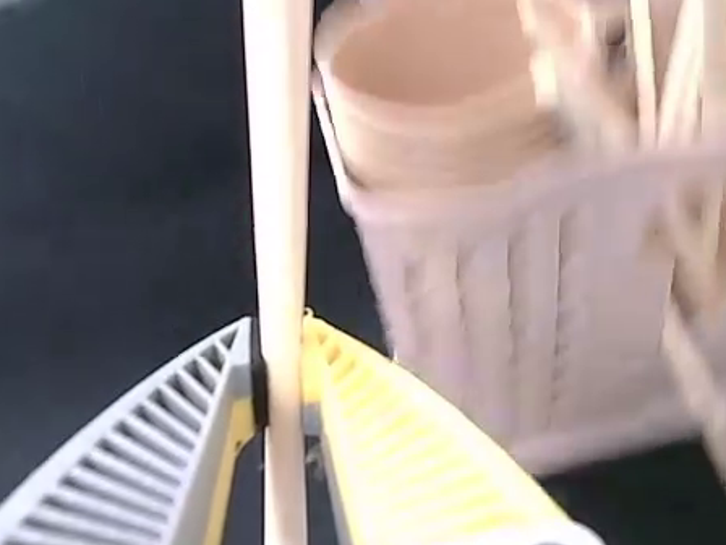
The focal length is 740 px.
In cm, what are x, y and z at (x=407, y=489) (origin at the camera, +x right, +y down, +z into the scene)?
(0.5, 2.6, 9.2)

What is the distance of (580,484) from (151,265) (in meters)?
0.262

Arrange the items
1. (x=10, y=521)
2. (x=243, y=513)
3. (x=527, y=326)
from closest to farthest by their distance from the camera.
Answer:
(x=10, y=521)
(x=527, y=326)
(x=243, y=513)

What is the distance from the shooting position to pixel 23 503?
0.273 feet

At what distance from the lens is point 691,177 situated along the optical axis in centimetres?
24.6

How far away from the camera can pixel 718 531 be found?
285 mm

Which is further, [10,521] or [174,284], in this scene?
[174,284]

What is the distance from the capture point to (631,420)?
319mm

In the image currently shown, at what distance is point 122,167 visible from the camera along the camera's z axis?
536 mm

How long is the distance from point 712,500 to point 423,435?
23.7 centimetres

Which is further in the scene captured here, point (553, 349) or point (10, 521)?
point (553, 349)

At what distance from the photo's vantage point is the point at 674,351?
0.982ft

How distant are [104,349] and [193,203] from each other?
115 mm

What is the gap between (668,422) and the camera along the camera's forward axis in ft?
1.037

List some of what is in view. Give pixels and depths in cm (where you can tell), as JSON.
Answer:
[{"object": "single upright chopstick", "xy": [277, 81]}, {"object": "basket", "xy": [577, 278], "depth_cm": 27.1}]

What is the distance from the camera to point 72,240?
1.508 feet

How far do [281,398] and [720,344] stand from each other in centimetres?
23.3

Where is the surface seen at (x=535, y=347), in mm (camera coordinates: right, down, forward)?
(66, 29, 293)
